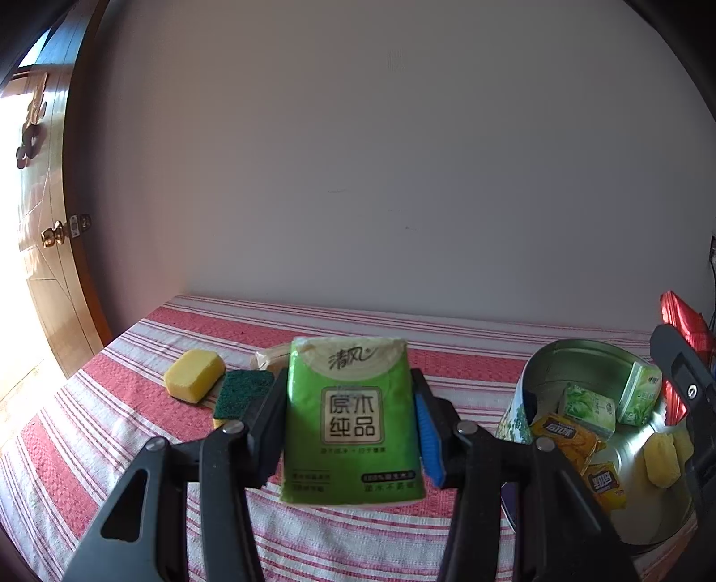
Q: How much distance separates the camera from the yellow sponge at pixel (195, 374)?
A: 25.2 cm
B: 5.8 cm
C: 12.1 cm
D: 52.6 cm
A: A
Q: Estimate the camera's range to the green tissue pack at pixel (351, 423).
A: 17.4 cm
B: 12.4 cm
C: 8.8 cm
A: C
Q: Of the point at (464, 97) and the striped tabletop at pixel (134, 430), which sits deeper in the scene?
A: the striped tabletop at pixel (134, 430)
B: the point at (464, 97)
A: B
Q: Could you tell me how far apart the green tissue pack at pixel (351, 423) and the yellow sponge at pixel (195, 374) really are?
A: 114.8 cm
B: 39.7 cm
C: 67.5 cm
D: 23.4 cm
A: D
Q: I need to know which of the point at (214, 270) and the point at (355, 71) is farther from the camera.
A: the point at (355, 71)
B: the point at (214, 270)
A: B
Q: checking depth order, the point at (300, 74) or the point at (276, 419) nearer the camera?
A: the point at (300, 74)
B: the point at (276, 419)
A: B
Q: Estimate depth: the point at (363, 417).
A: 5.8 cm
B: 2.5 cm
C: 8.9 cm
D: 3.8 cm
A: C
